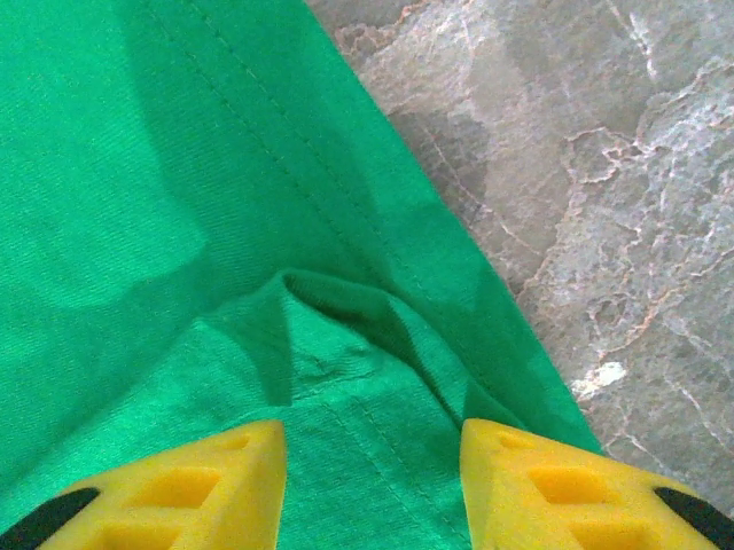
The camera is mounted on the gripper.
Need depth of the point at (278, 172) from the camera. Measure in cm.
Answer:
9.1 cm
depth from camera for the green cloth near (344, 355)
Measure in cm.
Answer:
9.7 cm
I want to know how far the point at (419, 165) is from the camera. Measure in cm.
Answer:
8.8 cm
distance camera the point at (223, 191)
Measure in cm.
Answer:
9.3 cm
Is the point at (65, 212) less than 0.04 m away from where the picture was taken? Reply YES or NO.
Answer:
NO
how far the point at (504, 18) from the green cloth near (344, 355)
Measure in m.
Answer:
0.073 m
